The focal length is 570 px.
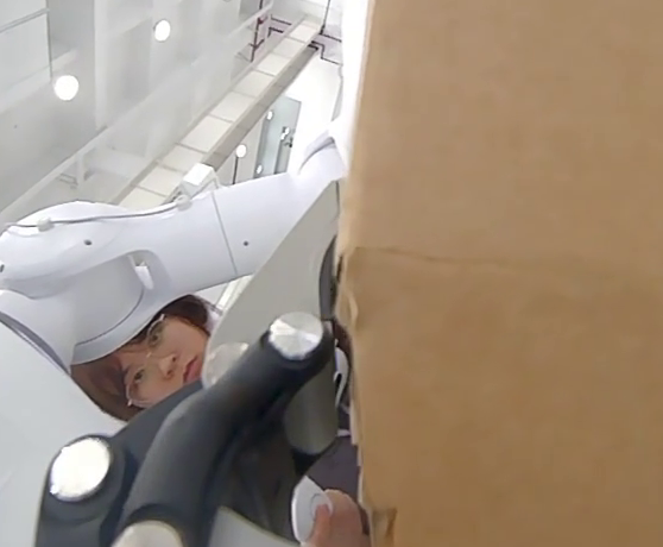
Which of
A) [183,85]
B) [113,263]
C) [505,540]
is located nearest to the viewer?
[505,540]

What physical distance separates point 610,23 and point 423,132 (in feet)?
0.148

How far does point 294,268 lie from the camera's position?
10.2cm

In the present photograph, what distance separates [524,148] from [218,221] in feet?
1.614

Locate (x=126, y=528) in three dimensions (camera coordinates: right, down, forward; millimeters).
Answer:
(-21, 26, 65)

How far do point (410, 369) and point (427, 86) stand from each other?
43mm

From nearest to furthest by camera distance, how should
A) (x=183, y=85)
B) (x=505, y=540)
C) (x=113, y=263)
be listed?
(x=505, y=540), (x=113, y=263), (x=183, y=85)

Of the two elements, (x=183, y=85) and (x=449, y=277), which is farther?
(x=183, y=85)

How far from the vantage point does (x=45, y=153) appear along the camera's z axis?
4.937 meters

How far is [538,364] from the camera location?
61 millimetres

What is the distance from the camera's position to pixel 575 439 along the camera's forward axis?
59mm

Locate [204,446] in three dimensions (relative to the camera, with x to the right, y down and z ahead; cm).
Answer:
(-1.6, 2.1, 7.5)

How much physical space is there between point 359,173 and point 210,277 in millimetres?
504

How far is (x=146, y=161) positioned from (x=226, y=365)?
6269 mm

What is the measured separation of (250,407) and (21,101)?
208.46 inches

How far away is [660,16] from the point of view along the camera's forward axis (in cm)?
9.0

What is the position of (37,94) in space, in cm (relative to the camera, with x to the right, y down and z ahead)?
(-242.8, -145.9, 462.7)

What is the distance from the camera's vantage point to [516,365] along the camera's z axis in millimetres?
61

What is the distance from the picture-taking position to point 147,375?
0.874 metres

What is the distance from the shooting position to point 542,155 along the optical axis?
7.3 centimetres

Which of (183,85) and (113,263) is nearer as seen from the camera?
(113,263)

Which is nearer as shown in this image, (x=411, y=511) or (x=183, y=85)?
(x=411, y=511)

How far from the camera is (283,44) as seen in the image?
648.3cm
